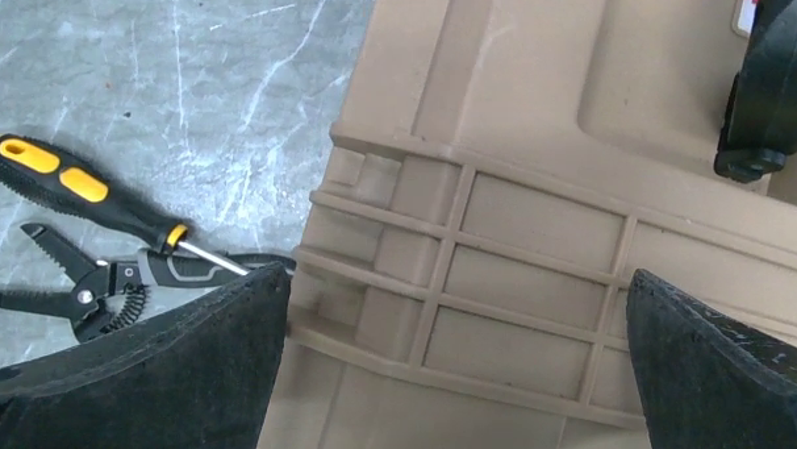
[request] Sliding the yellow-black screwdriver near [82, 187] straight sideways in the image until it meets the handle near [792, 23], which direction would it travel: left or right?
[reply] Right
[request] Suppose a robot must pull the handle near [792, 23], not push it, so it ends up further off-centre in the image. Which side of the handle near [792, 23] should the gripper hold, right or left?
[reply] Right
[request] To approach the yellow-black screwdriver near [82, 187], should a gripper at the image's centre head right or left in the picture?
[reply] Left
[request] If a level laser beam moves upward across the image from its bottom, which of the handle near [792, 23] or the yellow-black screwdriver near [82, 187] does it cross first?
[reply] The yellow-black screwdriver
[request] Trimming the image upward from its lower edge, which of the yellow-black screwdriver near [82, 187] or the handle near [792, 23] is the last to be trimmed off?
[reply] The handle
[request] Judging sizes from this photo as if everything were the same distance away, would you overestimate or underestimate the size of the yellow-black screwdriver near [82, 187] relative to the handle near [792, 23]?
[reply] Underestimate
